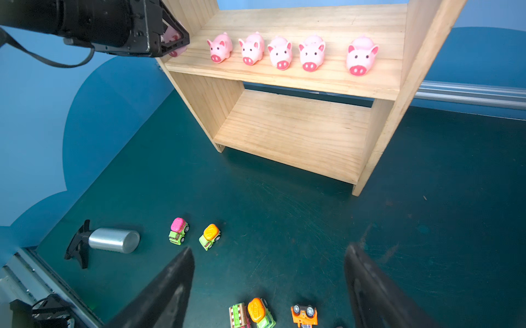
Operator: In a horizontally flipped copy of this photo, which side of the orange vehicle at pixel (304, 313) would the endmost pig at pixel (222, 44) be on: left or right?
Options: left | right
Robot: right
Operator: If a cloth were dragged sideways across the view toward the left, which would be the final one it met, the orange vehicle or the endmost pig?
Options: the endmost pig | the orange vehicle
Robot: the endmost pig
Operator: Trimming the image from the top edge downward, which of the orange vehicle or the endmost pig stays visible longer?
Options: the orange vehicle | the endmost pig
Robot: the orange vehicle
